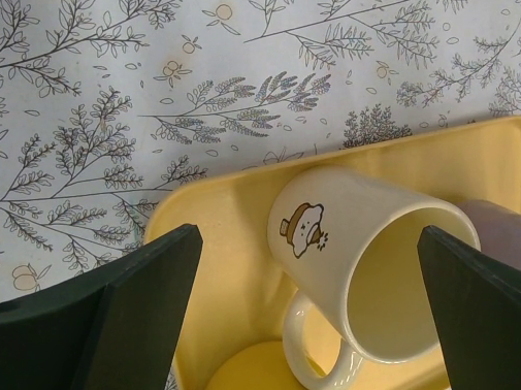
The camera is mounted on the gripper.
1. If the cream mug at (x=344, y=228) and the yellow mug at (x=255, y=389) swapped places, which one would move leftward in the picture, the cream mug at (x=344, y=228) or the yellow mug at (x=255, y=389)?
the cream mug
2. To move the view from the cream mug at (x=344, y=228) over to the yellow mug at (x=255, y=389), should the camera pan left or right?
left
